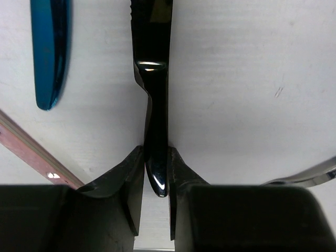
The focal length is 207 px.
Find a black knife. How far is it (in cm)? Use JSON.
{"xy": [153, 63], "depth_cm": 10.6}
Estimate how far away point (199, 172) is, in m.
0.162
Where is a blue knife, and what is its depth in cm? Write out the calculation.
Position in the image: (50, 52)
Edges: (33, 55), (68, 55)
Apparent size = 68 - 33 = 35 px
True size ≈ 1.8 cm
Distance = focal length * true size / apparent size = 207 * 1.8 / 35 = 10.6 cm
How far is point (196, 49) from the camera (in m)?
0.108
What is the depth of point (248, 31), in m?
0.102
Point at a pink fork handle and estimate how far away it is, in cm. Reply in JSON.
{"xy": [29, 149], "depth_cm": 14.1}
